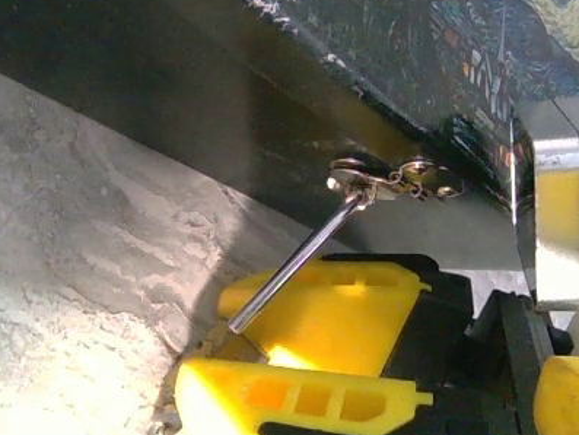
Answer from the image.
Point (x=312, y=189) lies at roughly 18 cm from the camera.
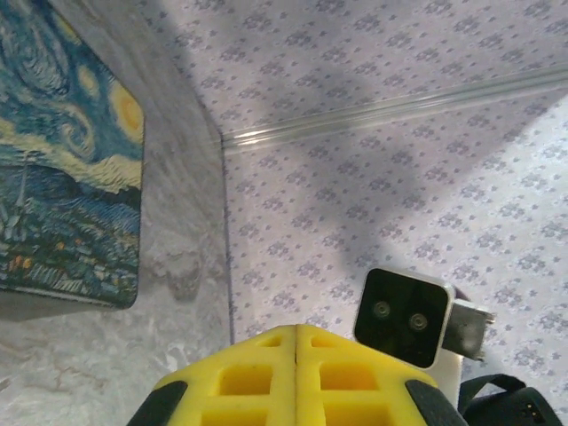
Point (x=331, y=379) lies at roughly 7 cm from the camera.
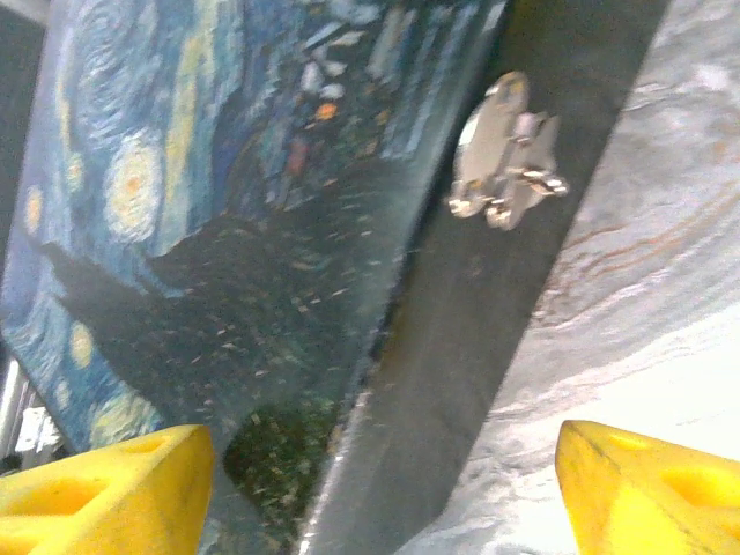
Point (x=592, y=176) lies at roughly 13 cm from the camera.
